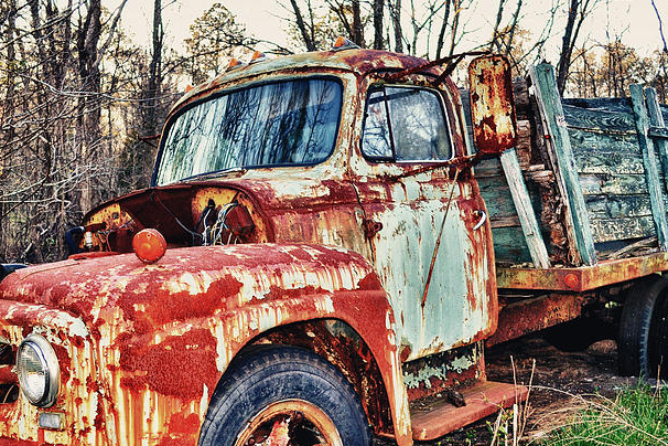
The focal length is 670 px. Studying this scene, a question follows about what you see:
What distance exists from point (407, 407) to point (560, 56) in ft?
48.4

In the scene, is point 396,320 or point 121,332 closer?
point 121,332

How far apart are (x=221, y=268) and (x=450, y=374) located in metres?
1.94

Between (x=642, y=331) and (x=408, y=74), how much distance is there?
10.5 feet

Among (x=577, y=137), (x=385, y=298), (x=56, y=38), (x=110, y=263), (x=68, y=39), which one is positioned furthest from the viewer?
(x=56, y=38)

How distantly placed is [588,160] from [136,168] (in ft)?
37.7

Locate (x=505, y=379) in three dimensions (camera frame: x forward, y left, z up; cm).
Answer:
(559, -143, -131)

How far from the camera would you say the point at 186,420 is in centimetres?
214

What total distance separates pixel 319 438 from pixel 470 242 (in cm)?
165

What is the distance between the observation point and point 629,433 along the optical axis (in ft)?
11.2

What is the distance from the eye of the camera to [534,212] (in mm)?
4307

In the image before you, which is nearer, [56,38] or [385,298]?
[385,298]

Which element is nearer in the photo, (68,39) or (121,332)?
(121,332)

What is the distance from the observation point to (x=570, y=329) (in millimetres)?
6268

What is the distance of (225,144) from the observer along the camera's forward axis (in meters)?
3.66

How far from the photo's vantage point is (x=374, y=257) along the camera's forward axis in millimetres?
3250

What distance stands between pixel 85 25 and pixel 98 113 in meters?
1.42

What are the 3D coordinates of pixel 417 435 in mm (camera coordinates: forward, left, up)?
(3107, -390, -995)

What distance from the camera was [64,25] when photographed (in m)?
8.02

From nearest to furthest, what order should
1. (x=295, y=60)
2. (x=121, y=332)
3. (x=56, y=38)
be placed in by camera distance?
(x=121, y=332)
(x=295, y=60)
(x=56, y=38)

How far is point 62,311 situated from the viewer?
6.93ft

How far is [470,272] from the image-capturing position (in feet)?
12.6

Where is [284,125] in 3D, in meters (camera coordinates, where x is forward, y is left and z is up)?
(3.48, 0.25, 0.50)
